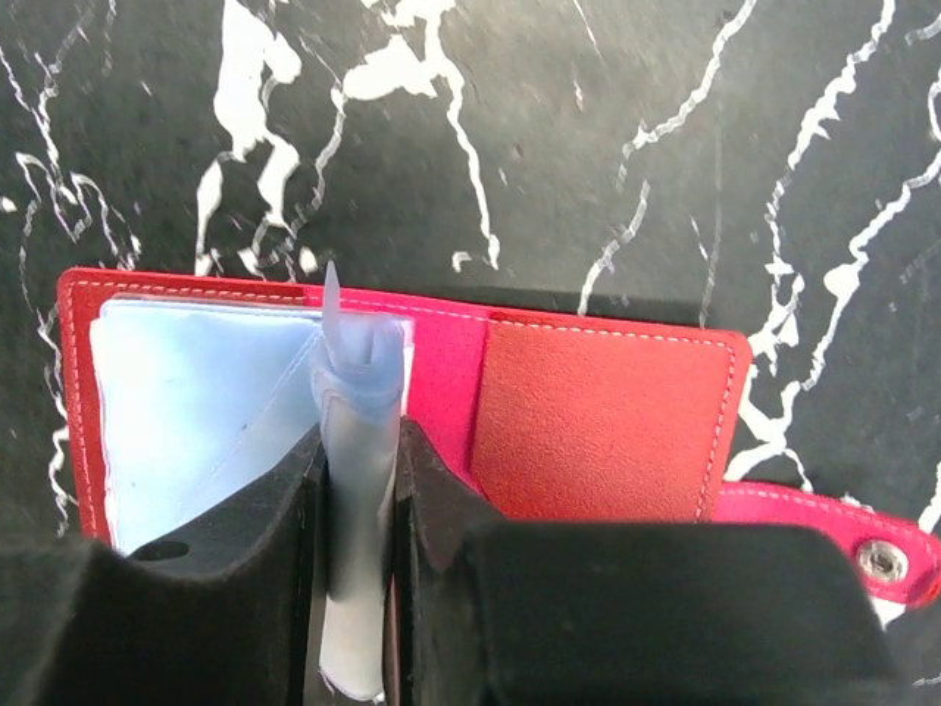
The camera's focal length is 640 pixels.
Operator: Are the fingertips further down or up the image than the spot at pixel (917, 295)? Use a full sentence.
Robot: The fingertips are further down in the image.
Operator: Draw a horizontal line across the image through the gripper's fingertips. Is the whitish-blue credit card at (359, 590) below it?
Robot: Yes.
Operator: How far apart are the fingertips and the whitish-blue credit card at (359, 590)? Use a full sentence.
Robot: The Euclidean distance from the gripper fingertips to the whitish-blue credit card at (359, 590) is 1.4 in.
